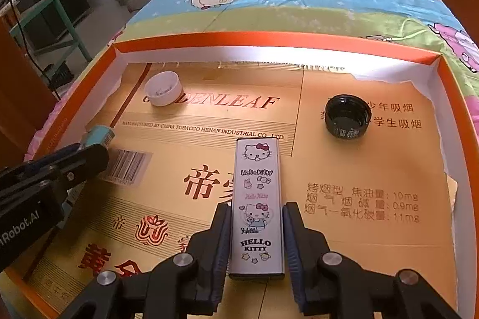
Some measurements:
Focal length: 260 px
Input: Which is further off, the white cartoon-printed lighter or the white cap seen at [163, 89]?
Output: Farther: the white cap
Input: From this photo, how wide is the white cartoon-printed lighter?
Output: Looks like 0.9 inches.
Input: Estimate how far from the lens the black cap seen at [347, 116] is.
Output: Looks like 6.4 inches.
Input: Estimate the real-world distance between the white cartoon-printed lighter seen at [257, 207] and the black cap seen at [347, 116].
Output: I get 3.4 inches.
